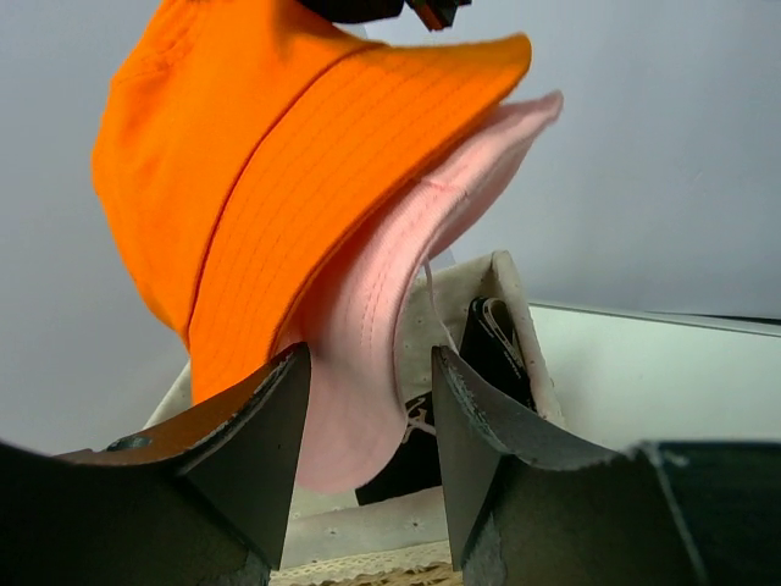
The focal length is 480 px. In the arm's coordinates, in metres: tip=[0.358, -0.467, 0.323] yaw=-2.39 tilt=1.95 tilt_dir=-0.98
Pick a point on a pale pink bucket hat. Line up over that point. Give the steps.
Pale pink bucket hat: pixel (354, 318)
Going straight down, the gripper lands at: (371, 353)
Error right in the picture ≈ 0.000 m
Error up in the picture ≈ 0.001 m
Picture right, in the arm's axes = (cos(yaw), sin(yaw)) = (cos(-2.39), sin(-2.39)) = (-0.731, -0.683)
Picture up, in the arm's axes = (-sin(yaw), cos(yaw)) = (0.683, -0.731)
Move = error right × picture right + error up × picture up = 0.000 × (-0.731, -0.683) + 0.001 × (0.683, -0.731) = (0.001, -0.001) m
New position = tip + move = (0.358, -0.467) + (0.001, -0.001) = (0.359, -0.468) m
Distance to move = √(0.001² + (-0.001)²) = 0.001 m
Lined up before moving (within 0.02 m)? 0.001 < 0.02, so yes
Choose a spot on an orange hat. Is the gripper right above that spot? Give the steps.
Orange hat: pixel (232, 182)
Going straight down, the gripper lands at: (371, 353)
Error right in the picture ≈ -0.024 m
Error up in the picture ≈ 0.027 m
Picture right, in the arm's axes = (cos(yaw), sin(yaw)) = (cos(-2.39), sin(-2.39)) = (-0.731, -0.683)
Picture up, in the arm's axes = (-sin(yaw), cos(yaw)) = (0.683, -0.731)
Move = error right × picture right + error up × picture up = -0.024 × (-0.731, -0.683) + 0.027 × (0.683, -0.731) = (0.036, -0.003) m
New position = tip + move = (0.358, -0.467) + (0.036, -0.003) = (0.394, -0.470) m
Distance to move = √(0.036² + (-0.003)²) = 0.036 m
Lined up (within 0.02 m)? 0.036 ≥ 0.02, so no
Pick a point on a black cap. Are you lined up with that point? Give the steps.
Black cap: pixel (409, 463)
Going straight down, the gripper lands at: (371, 353)
Error right in the picture ≈ -0.053 m (measured parallel to the ground, though from here the point appears right of the landing spot)
Error up in the picture ≈ 0.134 m (measured parallel to the ground, though from here the point appears below the landing spot)
Picture right, in the arm's axes = (cos(yaw), sin(yaw)) = (cos(-2.39), sin(-2.39)) = (-0.731, -0.683)
Picture up, in the arm's axes = (-sin(yaw), cos(yaw)) = (0.683, -0.731)
Move = error right × picture right + error up × picture up = -0.053 × (-0.731, -0.683) + 0.134 × (0.683, -0.731) = (0.130, -0.062) m
New position = tip + move = (0.358, -0.467) + (0.130, -0.062) = (0.488, -0.529) m
Distance to move = √(0.130² + (-0.062)²) = 0.144 m
Lined up (within 0.02 m)? 0.144 ≥ 0.02, so no
